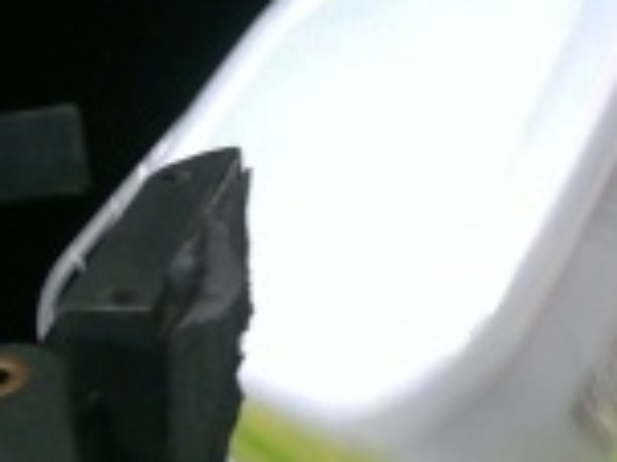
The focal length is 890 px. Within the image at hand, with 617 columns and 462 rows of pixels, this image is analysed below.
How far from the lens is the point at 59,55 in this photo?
3.925ft

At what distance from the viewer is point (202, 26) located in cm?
128.5

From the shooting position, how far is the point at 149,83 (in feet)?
4.138

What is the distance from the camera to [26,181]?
25.4 cm

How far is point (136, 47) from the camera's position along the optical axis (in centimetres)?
124.4

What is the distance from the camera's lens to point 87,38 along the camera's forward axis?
3.974 ft

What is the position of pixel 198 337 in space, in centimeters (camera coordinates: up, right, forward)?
(-1.0, -1.0, 8.4)

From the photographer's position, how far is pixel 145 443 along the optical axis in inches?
3.13

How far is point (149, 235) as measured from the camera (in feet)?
0.296

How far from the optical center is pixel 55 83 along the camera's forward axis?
1202 mm
